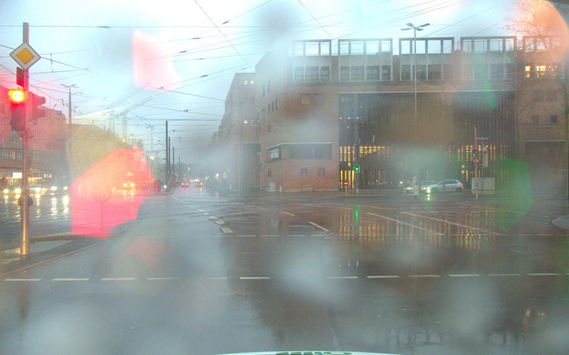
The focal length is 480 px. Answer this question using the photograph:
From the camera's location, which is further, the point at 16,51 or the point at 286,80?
the point at 286,80

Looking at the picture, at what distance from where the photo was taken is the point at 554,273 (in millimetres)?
8107

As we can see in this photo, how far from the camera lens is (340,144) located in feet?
218

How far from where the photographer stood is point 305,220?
6635cm

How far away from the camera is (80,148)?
34.1 ft

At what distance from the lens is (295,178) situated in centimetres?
6629

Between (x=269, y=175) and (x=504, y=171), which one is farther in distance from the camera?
(x=269, y=175)

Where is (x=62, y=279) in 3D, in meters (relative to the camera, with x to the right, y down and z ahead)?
(-3.47, 1.54, 7.35)

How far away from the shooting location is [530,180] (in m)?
64.9

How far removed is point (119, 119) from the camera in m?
10.7

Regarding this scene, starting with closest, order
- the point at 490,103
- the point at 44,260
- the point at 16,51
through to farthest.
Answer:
the point at 44,260, the point at 16,51, the point at 490,103

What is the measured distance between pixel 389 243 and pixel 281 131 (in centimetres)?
2985

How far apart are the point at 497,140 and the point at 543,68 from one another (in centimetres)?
3580

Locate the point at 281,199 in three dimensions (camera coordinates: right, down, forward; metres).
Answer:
(-1.12, 3.34, 66.58)

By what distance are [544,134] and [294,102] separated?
34.3 m

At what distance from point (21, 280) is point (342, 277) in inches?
192

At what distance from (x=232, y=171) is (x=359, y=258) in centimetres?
6999

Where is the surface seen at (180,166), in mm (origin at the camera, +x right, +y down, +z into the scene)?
(-12887, -850, 56877)

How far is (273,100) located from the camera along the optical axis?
72.7 metres

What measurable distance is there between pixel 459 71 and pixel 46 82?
2546 inches

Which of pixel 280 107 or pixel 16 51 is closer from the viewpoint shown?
pixel 16 51

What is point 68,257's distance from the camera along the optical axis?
9.51 metres

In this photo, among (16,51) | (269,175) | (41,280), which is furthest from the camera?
(269,175)
